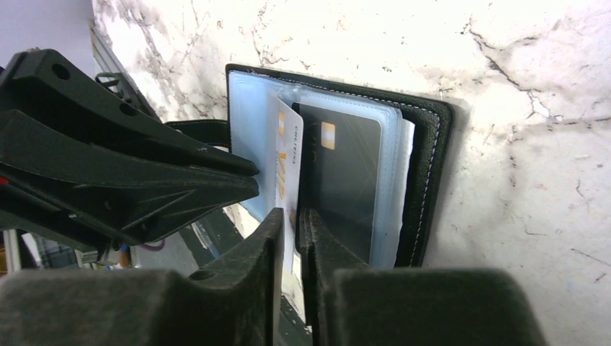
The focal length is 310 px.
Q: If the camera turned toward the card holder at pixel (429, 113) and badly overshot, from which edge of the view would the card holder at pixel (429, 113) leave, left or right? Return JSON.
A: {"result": "left"}
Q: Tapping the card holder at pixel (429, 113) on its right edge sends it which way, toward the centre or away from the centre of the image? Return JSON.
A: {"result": "toward the centre"}
